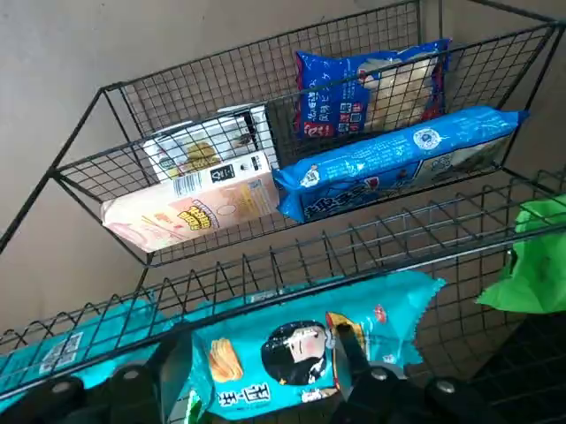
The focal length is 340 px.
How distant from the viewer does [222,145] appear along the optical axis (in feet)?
1.381

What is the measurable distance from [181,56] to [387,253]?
43.4 centimetres

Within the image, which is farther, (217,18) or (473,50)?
(473,50)

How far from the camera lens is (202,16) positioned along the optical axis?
411mm

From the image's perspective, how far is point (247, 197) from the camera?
31.8cm

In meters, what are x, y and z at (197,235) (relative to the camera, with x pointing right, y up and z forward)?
(-0.089, -0.023, 0.353)

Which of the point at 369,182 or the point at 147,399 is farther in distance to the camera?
the point at 369,182

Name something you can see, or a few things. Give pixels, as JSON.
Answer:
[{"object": "wire rack", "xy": [204, 79]}]

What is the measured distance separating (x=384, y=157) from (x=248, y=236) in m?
0.294

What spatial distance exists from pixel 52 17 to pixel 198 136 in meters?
0.215

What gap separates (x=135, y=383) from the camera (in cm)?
9.8

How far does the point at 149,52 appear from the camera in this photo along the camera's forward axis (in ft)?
1.386

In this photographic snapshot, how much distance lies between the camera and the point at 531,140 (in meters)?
0.525

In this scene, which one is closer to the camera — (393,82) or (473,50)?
(393,82)

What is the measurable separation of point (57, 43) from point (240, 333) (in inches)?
17.49

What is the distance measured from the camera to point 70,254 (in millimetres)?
534

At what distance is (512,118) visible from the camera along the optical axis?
0.296 m

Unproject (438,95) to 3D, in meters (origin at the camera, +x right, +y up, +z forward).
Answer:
(0.198, 0.152, 0.438)
